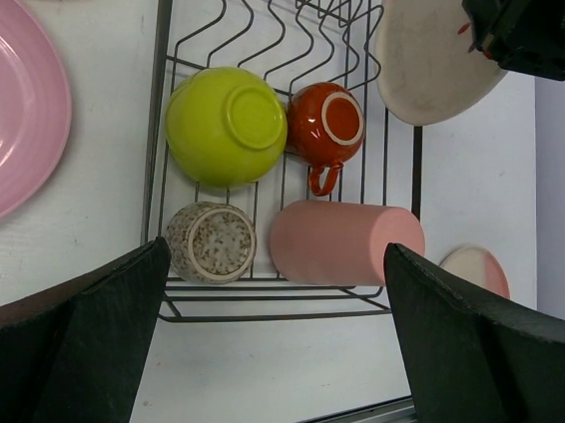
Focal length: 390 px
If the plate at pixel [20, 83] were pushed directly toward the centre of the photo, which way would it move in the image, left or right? right
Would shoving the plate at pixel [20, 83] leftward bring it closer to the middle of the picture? no
